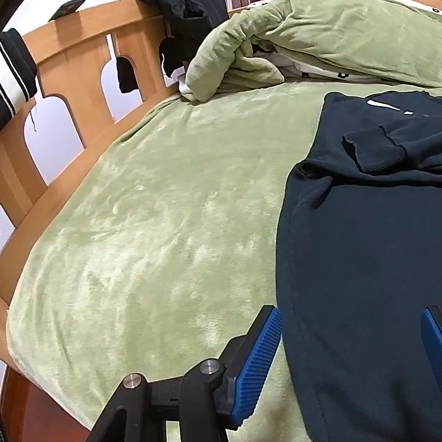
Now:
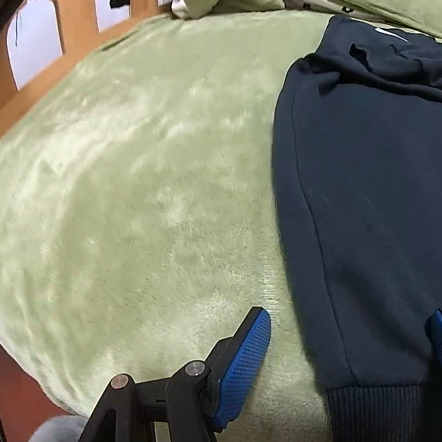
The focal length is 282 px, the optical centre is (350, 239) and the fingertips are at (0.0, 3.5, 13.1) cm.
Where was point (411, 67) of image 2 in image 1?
[397, 156]
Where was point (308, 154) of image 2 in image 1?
[303, 283]
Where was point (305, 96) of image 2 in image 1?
[301, 215]
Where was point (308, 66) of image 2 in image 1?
[303, 173]
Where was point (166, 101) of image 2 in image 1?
[187, 219]
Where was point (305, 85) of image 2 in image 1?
[301, 201]
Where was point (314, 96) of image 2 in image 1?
[308, 213]
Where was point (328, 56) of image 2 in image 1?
[320, 159]
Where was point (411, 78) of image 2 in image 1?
[399, 165]
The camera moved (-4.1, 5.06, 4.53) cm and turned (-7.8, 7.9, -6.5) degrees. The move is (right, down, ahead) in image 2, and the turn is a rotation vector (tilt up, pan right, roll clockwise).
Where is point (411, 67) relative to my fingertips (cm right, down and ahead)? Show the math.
In image 1: (397, 156)
Lens distortion: too large to triangulate
Estimated depth ~ 25.5 cm
Right of the camera ~ 6.5 cm
Down from the camera ~ -18.3 cm
From the fingertips = (right, down, depth) - fingertips = (6.5, -18.3, 25.5) - (0.0, 3.5, 13.1) = (6.5, -21.8, 12.4) cm
Between the fingers? no
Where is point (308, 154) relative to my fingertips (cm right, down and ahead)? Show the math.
In image 1: (303, 283)
Lens distortion: small
With the camera's turn undone = (303, 283) rotated by (7.8, -7.9, 6.5) degrees = (260, 237)
Shift in y = 237 - 154 = 83 px
Pixels from centre = 237 - 239 = -2 px
Depth = (focal length * move down - pixels from centre * move ahead) / shift = (282 * 5.06 - (-2) * 4.53) / 83 = (1426.92 - (-9.06)) / 83 = 1435.98 / 83 = 17.3 cm
Right of the camera ~ -2.7 cm
Down from the camera ~ -5.4 cm
From the fingertips = (right, down, depth) - fingertips = (-2.7, -5.4, 17.3) - (0.0, 3.5, 13.1) = (-2.7, -8.9, 4.2) cm
Between the fingers? no
